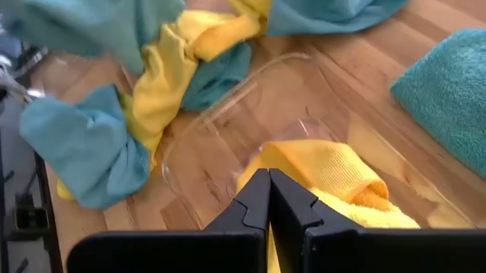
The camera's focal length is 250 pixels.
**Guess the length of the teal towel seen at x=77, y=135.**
17.9 centimetres.

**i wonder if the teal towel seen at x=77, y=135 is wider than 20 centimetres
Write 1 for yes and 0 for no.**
0

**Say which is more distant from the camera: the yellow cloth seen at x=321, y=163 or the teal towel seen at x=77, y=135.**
The teal towel.

